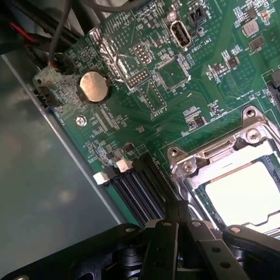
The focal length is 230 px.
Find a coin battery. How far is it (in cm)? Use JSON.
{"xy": [94, 86], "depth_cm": 15.0}
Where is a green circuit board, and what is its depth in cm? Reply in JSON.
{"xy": [203, 111], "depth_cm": 14.8}
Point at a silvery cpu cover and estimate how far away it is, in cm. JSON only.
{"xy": [221, 153], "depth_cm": 14.8}
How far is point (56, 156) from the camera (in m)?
0.15
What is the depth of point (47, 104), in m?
0.15
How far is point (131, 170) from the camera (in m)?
0.15
